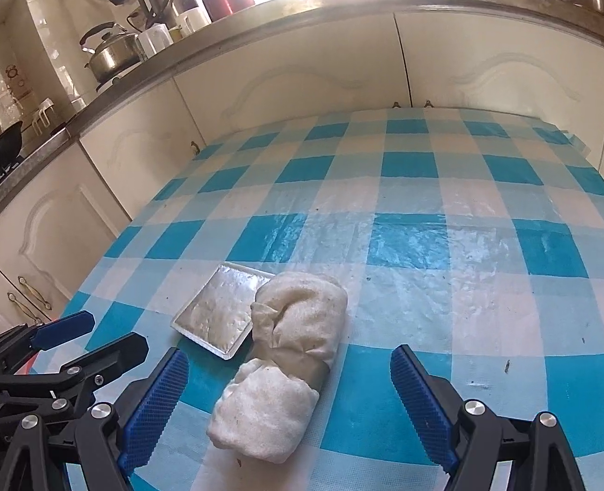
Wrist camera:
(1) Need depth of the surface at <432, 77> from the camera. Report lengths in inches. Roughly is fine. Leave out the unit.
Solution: 14
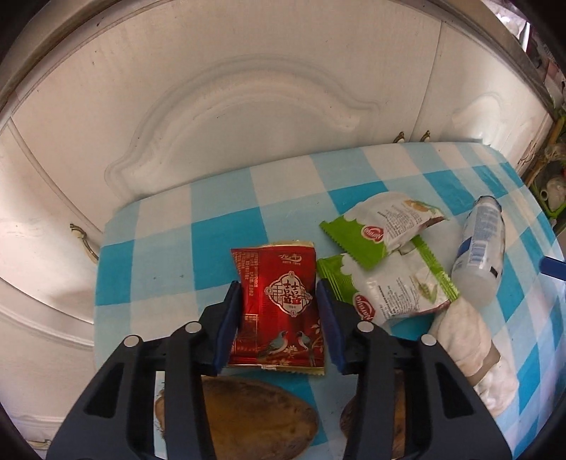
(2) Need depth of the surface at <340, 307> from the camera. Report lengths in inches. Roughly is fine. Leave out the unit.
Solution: 4
